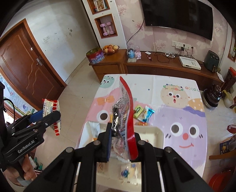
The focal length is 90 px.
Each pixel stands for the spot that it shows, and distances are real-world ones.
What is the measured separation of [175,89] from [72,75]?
7.505ft

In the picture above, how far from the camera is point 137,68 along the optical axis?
120.7 cm

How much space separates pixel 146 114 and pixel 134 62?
1.004m

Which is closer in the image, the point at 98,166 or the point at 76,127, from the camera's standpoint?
the point at 98,166

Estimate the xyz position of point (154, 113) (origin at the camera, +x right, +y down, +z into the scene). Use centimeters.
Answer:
(17.3, 5.6, 40.2)

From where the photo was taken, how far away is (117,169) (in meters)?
0.285

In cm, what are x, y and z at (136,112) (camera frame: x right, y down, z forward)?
(8.6, 4.8, 41.0)

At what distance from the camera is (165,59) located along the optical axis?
3.538 feet

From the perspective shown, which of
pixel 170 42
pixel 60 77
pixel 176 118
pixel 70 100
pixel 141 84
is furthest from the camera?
pixel 60 77

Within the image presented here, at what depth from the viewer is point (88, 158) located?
0.059 meters

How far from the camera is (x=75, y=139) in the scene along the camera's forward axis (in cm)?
110.8

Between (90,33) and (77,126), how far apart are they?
2791 mm

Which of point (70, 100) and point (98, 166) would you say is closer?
point (98, 166)

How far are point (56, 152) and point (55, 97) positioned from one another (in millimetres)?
1291

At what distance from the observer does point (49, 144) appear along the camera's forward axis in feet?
3.737

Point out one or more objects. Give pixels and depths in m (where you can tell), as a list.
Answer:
- dark pot [212, 96]
- blue-white packet [147, 113]: 0.389 m
- red top strip [131, 118]: 0.091 m
- green packet [137, 109]: 0.417 m
- cartoon tablecloth [169, 103]: 0.407 m

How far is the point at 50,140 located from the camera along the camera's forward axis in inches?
46.48

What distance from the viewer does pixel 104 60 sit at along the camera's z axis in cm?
115.6
